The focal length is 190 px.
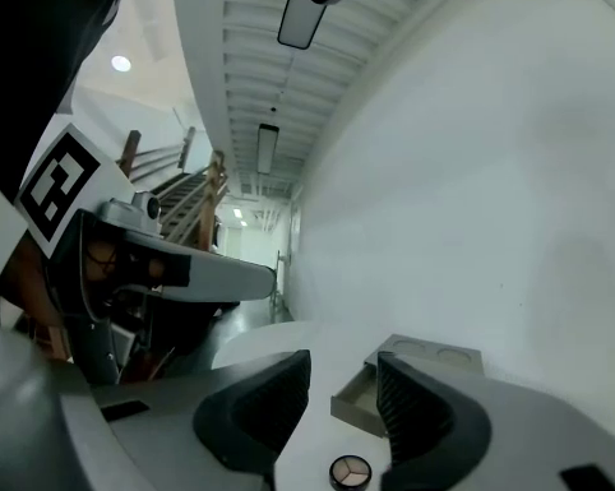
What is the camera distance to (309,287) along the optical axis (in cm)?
221.1

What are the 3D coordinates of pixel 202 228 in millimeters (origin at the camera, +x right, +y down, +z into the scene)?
(-1448, -232, 2551)

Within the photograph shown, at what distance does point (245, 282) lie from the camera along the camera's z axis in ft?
0.457

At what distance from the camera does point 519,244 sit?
29.5 cm

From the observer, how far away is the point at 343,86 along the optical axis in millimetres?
1604

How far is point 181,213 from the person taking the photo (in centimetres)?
179.9

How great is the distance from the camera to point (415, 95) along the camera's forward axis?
69.7cm

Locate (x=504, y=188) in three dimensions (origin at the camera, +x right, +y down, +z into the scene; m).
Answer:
(0.515, -0.165, 0.340)

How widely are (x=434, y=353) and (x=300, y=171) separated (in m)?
3.764

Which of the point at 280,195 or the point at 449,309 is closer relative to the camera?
the point at 449,309

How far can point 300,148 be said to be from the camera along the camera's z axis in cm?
299.6

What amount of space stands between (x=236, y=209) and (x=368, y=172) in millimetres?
4455

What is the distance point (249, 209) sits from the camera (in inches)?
195.28

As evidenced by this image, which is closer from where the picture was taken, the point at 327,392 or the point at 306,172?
the point at 327,392

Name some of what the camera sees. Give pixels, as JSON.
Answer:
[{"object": "case", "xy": [348, 473]}]

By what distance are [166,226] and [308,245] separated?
153.5 cm

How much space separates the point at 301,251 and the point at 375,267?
1.885 m

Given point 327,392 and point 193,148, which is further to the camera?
point 193,148
